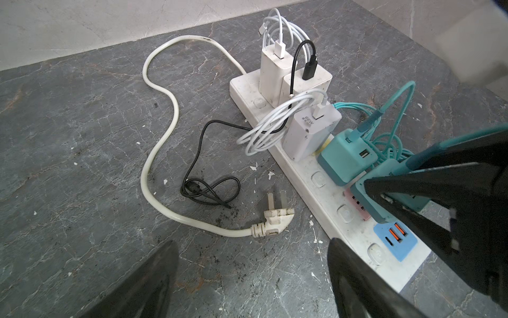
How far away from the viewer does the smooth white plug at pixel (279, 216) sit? About 0.189 metres.
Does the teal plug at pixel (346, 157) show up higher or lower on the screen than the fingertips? In the camera image, the teal plug at pixel (346, 157) appears higher than the fingertips.
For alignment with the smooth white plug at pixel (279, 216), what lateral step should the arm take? That's 0.027 metres right.
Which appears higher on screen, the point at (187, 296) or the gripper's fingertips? In the 2D image, the gripper's fingertips appear higher than the point at (187, 296).
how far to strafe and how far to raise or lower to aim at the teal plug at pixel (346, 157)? 0.092 metres right and 0.004 metres up, then it's aligned.
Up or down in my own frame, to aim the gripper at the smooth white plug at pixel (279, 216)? To aim directly at the smooth white plug at pixel (279, 216), the end effector must shift, in its own frame, down.
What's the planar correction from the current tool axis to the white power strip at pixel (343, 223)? To line the gripper up with the white power strip at pixel (343, 223) in its own frame, it should move 0.093 metres right and 0.059 metres down.
